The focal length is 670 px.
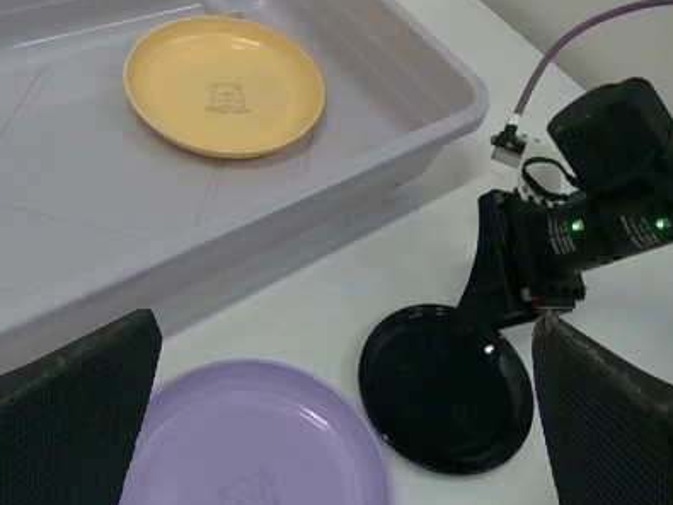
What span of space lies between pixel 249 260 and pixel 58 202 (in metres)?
0.17

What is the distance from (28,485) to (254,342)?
453mm

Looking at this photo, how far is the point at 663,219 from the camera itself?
0.44 meters

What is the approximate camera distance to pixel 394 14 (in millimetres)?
675

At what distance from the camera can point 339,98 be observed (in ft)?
2.41

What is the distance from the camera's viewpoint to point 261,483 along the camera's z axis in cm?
47.8

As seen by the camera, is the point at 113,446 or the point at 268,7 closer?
the point at 113,446

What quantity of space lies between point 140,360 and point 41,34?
0.65 metres

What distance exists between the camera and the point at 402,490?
0.50m

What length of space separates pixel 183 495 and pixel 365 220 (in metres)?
0.30

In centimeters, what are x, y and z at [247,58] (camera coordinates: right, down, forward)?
(-9.6, -21.1, 73.4)

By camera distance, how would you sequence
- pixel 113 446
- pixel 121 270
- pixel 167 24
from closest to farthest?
pixel 113 446
pixel 121 270
pixel 167 24

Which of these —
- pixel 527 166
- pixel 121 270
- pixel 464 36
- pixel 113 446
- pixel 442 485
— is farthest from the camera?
pixel 464 36

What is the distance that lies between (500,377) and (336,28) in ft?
1.40

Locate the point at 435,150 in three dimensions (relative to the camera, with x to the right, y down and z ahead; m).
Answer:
(0.092, -0.094, 0.618)

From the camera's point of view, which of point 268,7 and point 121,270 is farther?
point 268,7

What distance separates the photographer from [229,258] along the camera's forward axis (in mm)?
534

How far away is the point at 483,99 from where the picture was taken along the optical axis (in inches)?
24.22

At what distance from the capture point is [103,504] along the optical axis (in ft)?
0.40

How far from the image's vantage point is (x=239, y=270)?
0.58 m

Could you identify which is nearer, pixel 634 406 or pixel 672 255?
pixel 634 406

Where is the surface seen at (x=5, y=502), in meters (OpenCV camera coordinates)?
(-0.044, 0.033, 0.090)

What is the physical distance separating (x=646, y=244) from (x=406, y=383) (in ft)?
0.70
